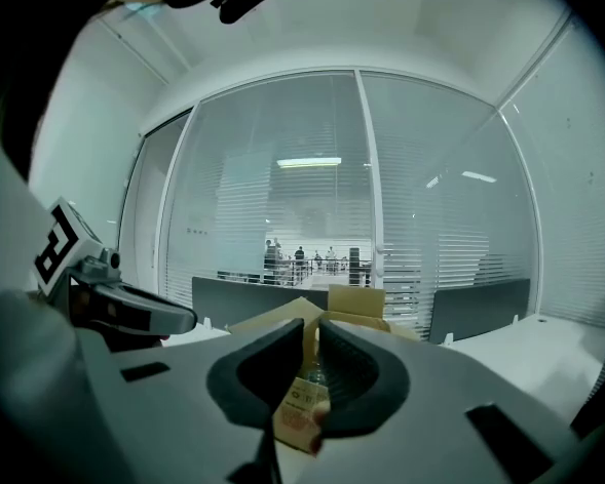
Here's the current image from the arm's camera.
Tell me how far it is between the spot at pixel (387, 251) and the spot at pixel (403, 277). (in millimetres) 126
Does the spot at pixel (373, 140) fall at a range of less than 1000 mm from the camera? Yep.
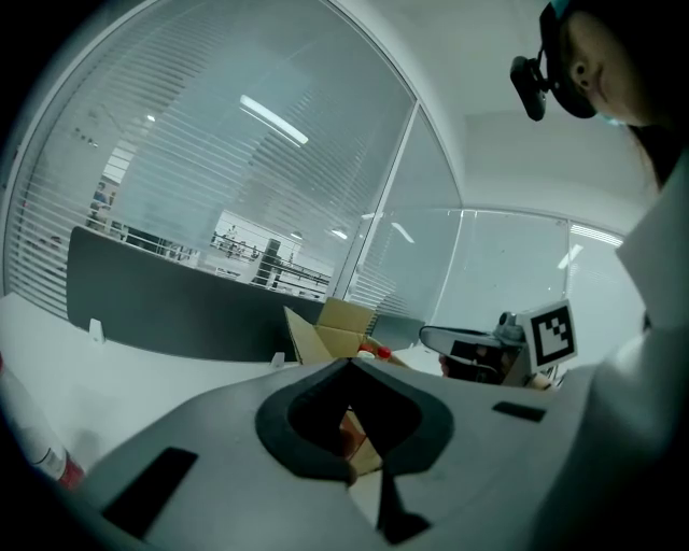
Tell me how far it is between the spot at pixel (448, 243) and the spot at pixel (219, 324). (in millimetres) 1731
Does the spot at pixel (219, 324) fall at a range of less than 200 mm from the camera? Nope.
